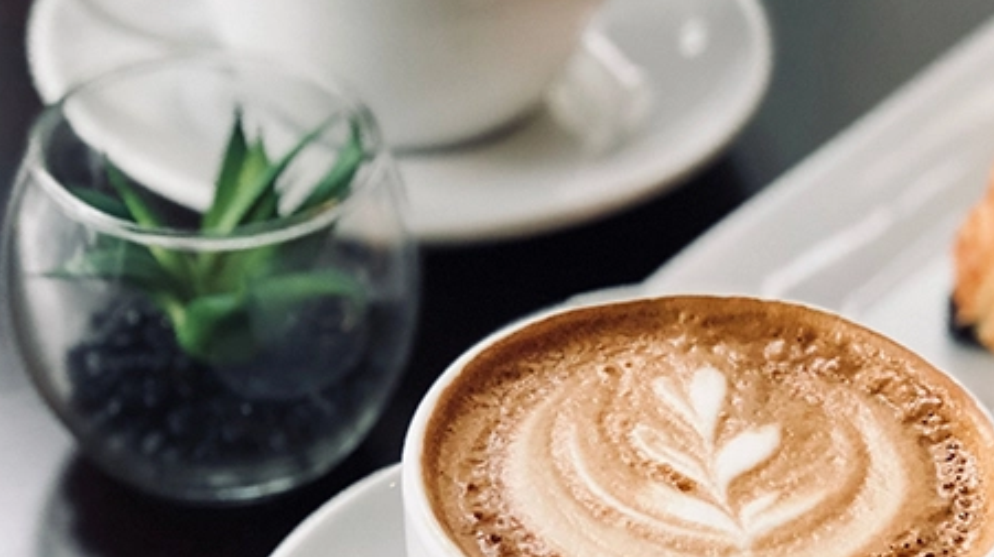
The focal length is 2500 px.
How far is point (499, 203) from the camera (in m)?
0.585
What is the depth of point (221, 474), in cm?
50.2
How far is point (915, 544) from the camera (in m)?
0.401
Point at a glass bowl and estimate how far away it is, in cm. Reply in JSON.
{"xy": [210, 274], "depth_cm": 48.9}
